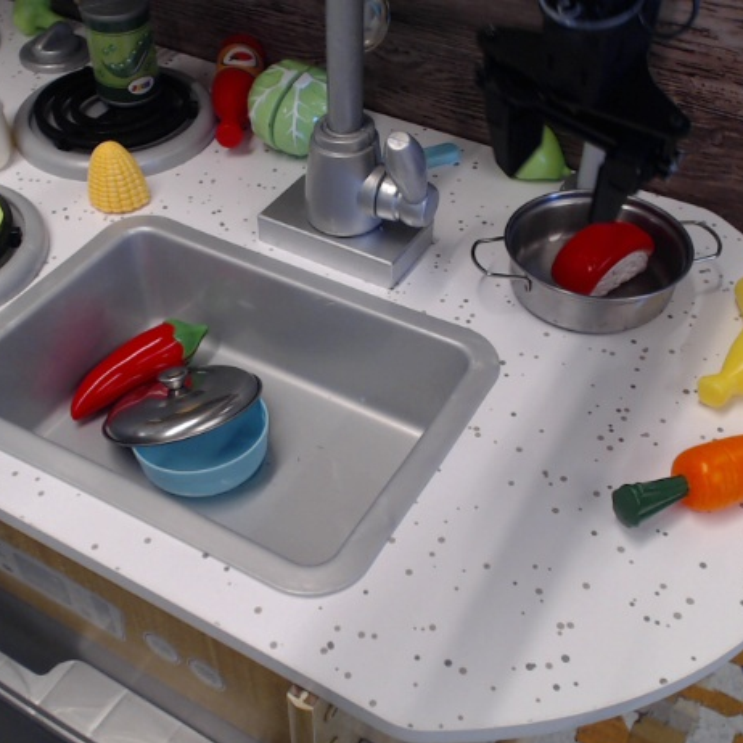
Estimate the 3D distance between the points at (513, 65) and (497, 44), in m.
0.014
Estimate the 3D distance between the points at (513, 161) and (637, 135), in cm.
7.7
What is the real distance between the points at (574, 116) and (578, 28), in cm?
6.5
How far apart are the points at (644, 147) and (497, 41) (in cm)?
7.9
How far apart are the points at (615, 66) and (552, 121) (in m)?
0.045
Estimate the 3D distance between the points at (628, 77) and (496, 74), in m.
0.059
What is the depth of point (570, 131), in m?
0.433
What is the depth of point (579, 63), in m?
0.388
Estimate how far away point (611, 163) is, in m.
0.415
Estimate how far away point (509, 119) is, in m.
0.440
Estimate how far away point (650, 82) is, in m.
0.407
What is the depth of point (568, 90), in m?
0.404
